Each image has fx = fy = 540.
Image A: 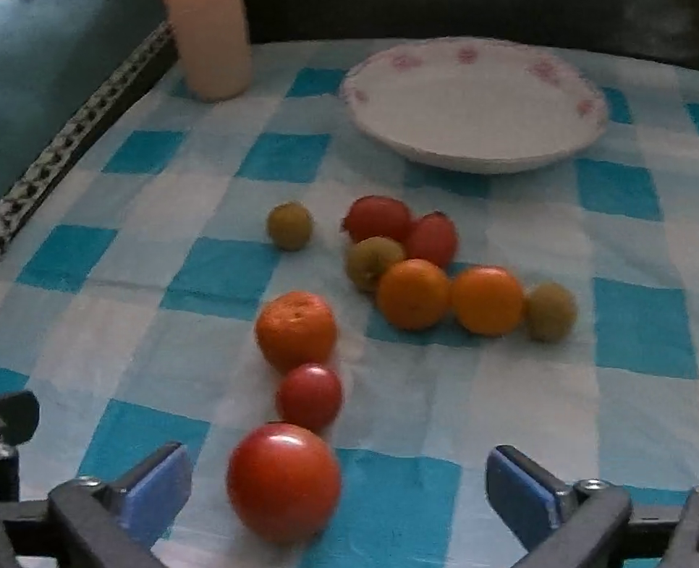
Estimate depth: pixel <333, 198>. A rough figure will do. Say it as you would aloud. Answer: three hundred twenty-three millimetres
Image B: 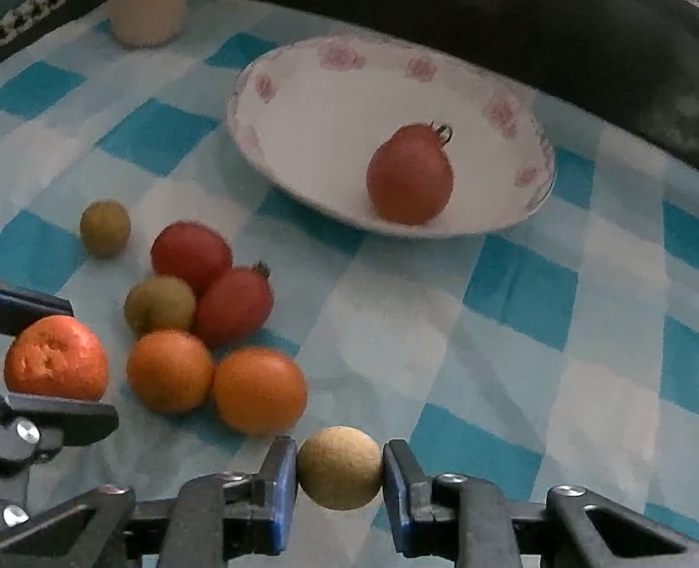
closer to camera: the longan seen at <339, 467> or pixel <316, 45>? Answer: the longan seen at <339, 467>
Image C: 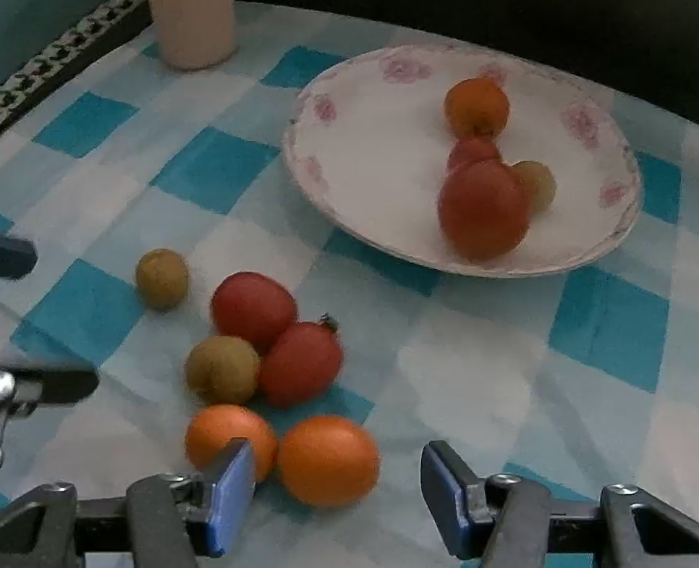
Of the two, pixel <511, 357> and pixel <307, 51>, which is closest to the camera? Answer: pixel <511, 357>
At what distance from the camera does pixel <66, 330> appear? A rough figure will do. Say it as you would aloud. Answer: two hundred twenty-four millimetres
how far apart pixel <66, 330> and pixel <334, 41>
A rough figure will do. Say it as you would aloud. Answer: two hundred seventy-eight millimetres
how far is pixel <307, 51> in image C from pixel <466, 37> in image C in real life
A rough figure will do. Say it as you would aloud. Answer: one hundred sixteen millimetres
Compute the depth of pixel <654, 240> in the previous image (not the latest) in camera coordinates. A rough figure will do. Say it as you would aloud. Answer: three hundred four millimetres
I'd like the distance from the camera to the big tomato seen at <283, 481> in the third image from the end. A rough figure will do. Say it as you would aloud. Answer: one hundred seventy-one millimetres
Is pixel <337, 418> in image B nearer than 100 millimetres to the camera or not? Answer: no
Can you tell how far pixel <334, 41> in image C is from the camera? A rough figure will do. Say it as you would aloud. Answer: three hundred seventy-four millimetres
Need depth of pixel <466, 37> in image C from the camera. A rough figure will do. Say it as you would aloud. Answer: three hundred sixty millimetres
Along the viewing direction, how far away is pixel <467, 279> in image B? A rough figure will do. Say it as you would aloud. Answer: two hundred sixty millimetres
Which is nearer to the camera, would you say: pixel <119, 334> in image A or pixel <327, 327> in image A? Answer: pixel <327, 327> in image A
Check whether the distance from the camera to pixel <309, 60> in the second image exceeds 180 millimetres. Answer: yes
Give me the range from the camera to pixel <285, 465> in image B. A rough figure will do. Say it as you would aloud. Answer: one hundred twenty millimetres
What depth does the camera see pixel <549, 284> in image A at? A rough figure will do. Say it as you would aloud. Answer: two hundred thirty-seven millimetres
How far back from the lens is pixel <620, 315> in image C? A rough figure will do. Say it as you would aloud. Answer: two hundred thirty millimetres
